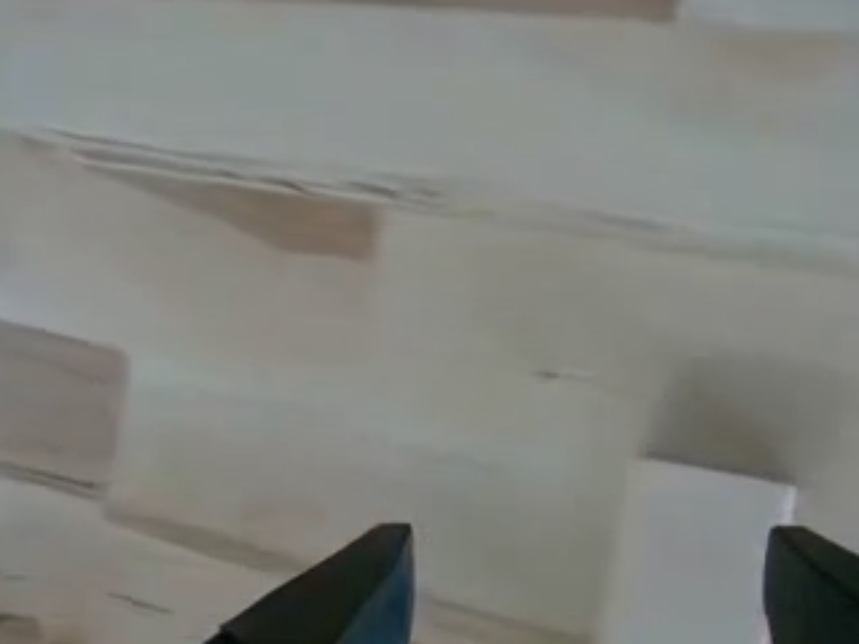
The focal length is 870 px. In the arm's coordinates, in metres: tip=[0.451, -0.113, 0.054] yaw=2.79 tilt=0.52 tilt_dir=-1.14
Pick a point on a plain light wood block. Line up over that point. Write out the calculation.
Plain light wood block: at (683, 639)
Where the gripper would land: (687, 528)
Error right in the image ≈ -0.001 m
Error up in the image ≈ -0.020 m
Image right, in the arm's axes = (cos(yaw), sin(yaw)) = (cos(2.79), sin(2.79)) = (-0.939, 0.344)
Image up, in the arm's axes = (-sin(yaw), cos(yaw)) = (-0.344, -0.939)
Move = error right × image right + error up × image up = -0.001 × (-0.939, 0.344) + (-0.020) × (-0.344, -0.939) = (0.008, 0.018) m
New position = tip + move = (0.451, -0.113) + (0.008, 0.018) = (0.459, -0.095) m
Distance to move = √(0.008² + 0.018²) = 0.01970 m
Already lined up (within 0.02 m)? 0.01970 < 0.02, so yes
